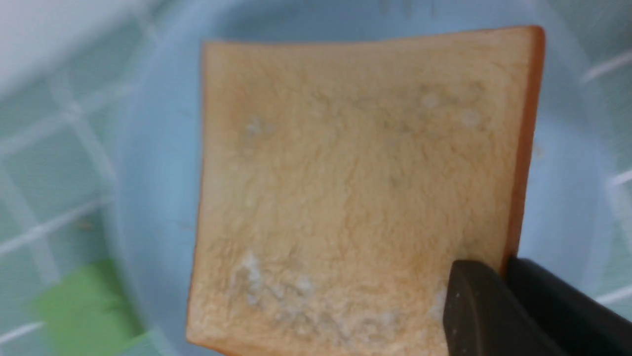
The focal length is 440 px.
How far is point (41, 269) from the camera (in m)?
0.23
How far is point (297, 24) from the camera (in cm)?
20.6
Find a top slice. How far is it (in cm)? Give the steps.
Position in the image: (369, 135)
Endpoints: (201, 191), (525, 191)
Apparent size = 525 - 201 = 324 px
Real size ~ 8.6 cm
Depth = focal length * real size / apparent size = 440 * 8.6 / 324 = 11.7 cm
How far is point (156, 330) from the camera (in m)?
0.20
